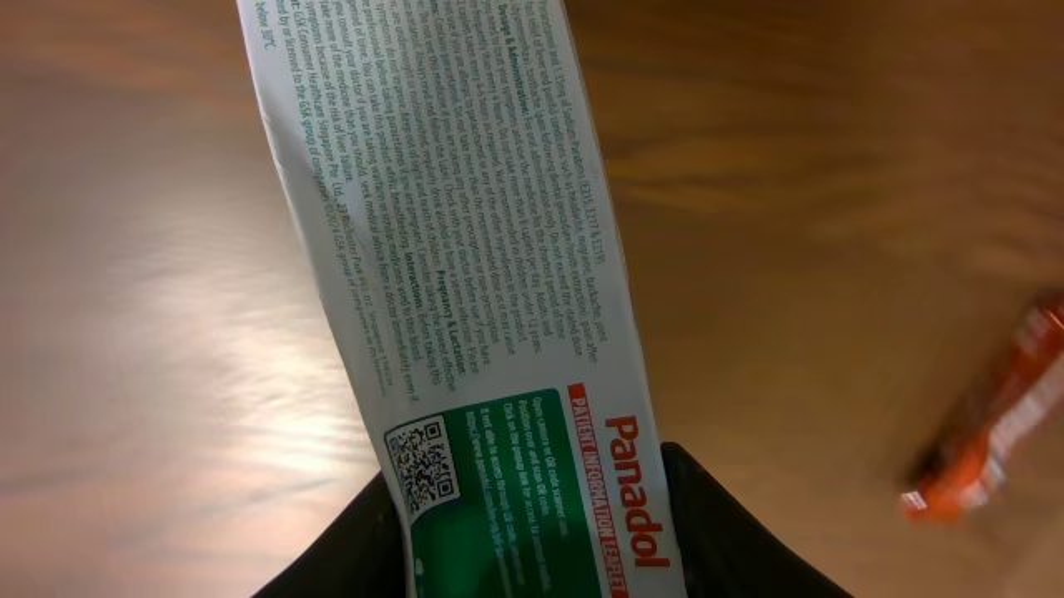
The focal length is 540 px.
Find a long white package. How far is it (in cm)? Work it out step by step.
Pixel: (423, 102)
Opposite edges: (331, 328), (623, 260)
Apparent size = sqrt((623 - 331)^2 + (328 - 260)^2) = 300 px
Real size ≈ 4.3 cm
Depth = focal length * real size / apparent size = 540 * 4.3 / 300 = 7.7 cm
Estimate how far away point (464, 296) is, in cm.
7.8
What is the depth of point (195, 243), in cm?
22.5
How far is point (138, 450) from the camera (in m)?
0.26
